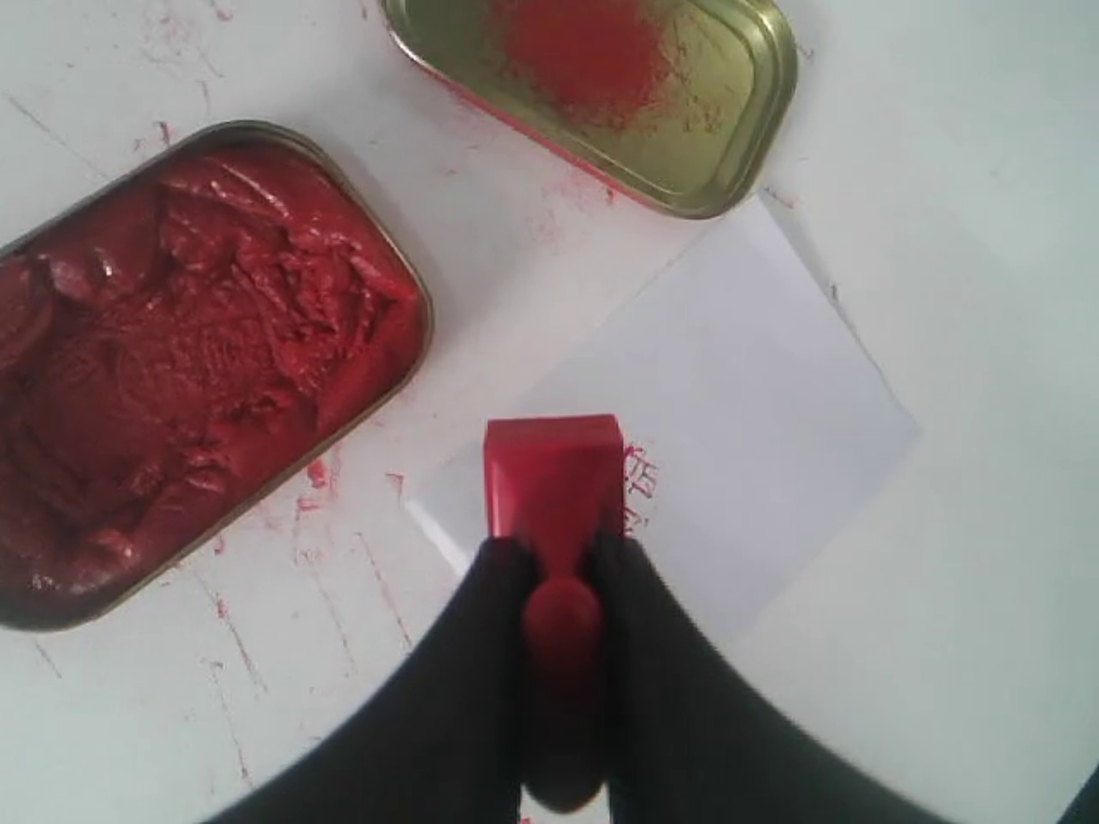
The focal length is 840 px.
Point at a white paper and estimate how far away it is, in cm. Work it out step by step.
Location: (765, 428)
Opposite edges: (625, 305), (839, 528)
Size in pixels = sqrt((839 - 625)**2 + (528 - 305)**2) = 309 px
True size ~ 10.7 cm
Depth = focal length * true size / size in pixels = 840 * 10.7 / 309 = 29.1 cm
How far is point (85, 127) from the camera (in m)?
0.23
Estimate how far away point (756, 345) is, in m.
0.29
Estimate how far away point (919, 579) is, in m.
0.30
